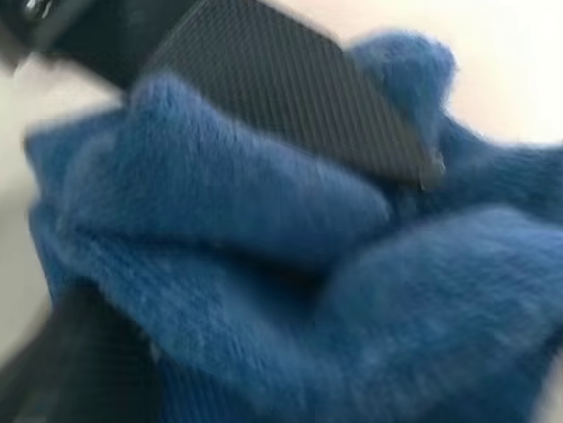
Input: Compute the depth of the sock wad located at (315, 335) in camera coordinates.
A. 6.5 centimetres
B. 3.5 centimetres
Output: A
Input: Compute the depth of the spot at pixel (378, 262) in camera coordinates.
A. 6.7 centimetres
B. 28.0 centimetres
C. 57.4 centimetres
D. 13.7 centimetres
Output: A
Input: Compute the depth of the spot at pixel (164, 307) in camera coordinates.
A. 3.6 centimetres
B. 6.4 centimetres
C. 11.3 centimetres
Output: B
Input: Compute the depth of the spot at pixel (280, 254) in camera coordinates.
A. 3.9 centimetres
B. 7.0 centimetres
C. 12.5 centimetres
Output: B
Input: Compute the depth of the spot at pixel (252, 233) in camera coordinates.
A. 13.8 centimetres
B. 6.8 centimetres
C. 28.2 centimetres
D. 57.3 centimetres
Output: B
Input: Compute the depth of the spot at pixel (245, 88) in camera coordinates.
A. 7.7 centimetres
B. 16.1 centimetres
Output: A
